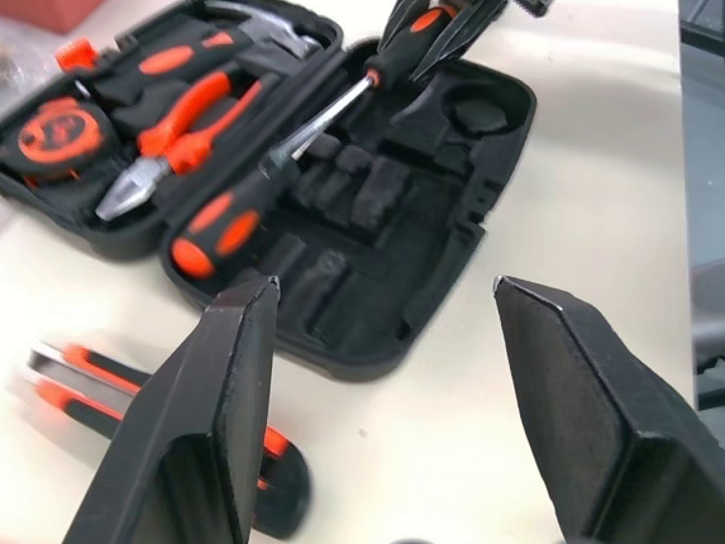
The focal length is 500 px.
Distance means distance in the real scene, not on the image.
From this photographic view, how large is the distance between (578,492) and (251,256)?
21.7 centimetres

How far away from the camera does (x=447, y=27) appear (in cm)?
30.3

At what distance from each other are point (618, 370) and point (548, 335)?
14 millimetres

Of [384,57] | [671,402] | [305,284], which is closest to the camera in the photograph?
[671,402]

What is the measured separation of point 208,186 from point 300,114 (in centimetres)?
8.1

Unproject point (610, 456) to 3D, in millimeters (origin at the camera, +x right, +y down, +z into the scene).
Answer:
(32, 24, 64)

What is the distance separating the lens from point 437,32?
0.31 meters

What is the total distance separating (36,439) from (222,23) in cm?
32.5

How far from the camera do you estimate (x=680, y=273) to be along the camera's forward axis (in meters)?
0.29

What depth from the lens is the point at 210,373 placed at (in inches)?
2.65

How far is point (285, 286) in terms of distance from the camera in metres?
0.25

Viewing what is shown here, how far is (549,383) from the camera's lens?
0.08 m

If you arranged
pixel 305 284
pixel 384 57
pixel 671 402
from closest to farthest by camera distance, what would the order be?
pixel 671 402 < pixel 305 284 < pixel 384 57

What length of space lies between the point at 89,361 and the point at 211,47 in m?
0.24

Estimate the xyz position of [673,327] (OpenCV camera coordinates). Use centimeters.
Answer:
(16.8, 3.0, 27.2)

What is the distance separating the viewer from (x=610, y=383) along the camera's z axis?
6.6cm

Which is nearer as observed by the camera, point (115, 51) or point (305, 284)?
point (305, 284)

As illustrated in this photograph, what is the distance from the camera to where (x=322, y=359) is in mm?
235

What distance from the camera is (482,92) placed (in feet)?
1.14

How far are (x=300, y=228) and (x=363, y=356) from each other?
0.285ft

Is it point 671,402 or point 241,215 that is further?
point 241,215

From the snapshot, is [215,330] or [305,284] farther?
[305,284]

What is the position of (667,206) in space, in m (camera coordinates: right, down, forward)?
(0.195, -0.042, 0.321)
